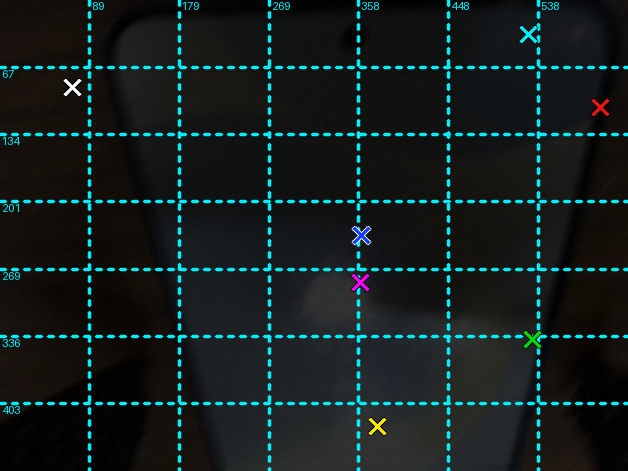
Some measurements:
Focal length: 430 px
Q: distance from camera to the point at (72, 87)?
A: ~7.5 cm.
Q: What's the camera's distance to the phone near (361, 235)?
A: ~7.7 cm.
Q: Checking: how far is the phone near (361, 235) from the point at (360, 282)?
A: ~1.0 cm.
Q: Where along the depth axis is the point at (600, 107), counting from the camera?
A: ~6.3 cm.
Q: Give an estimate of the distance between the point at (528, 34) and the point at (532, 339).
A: ~5.9 cm.
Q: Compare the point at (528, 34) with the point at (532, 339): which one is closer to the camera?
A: The point at (528, 34).
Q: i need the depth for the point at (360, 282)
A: ~8.1 cm.
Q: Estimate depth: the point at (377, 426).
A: ~9.9 cm.
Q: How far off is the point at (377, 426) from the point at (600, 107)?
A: ~8.0 cm.
